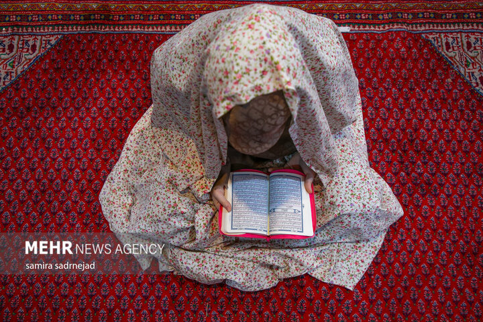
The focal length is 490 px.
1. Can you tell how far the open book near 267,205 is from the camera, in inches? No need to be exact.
40 in from the camera.
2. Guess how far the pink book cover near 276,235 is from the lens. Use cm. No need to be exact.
It's 99 cm away.
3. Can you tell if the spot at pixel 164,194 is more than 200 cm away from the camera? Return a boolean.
false
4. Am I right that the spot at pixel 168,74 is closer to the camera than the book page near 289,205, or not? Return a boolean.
true
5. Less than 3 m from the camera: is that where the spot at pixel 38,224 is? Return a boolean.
true
